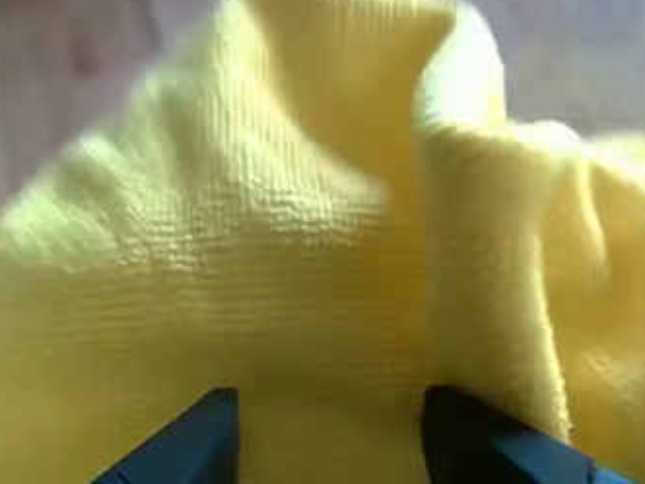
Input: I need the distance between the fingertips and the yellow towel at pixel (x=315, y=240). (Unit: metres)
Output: Approximately 0.030 m
